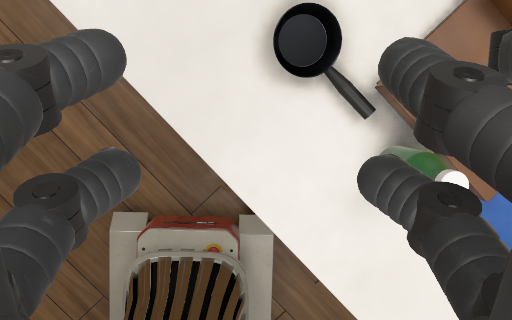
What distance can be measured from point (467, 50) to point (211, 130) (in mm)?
383

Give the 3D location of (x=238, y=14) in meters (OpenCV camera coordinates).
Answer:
(-0.025, -0.208, 0.676)

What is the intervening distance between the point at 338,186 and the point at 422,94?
60.5 cm

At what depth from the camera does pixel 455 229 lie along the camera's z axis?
0.380ft

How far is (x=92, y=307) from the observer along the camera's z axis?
1.531m

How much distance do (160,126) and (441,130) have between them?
142.4 centimetres

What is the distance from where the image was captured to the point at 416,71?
0.110 meters

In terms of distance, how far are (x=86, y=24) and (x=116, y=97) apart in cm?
82.1

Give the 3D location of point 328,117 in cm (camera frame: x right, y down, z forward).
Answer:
(10.6, -6.2, 69.3)

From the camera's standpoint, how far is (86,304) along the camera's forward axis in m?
1.530

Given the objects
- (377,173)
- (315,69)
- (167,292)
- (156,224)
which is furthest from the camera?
(156,224)

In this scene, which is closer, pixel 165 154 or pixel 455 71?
pixel 455 71

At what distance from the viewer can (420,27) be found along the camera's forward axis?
2.245 ft

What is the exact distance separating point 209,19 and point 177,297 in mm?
711

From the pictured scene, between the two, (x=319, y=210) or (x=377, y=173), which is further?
(x=319, y=210)

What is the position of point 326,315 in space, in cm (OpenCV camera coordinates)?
(23.2, 51.1, 155.5)

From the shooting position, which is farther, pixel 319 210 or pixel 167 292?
pixel 167 292

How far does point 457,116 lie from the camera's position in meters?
0.096

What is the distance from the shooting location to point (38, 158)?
1.481 m

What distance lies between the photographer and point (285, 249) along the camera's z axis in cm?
153.1

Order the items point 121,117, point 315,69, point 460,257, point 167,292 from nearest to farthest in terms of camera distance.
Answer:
1. point 460,257
2. point 315,69
3. point 167,292
4. point 121,117

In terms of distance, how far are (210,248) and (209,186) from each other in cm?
28.1

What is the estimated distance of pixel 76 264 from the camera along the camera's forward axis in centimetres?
151.7
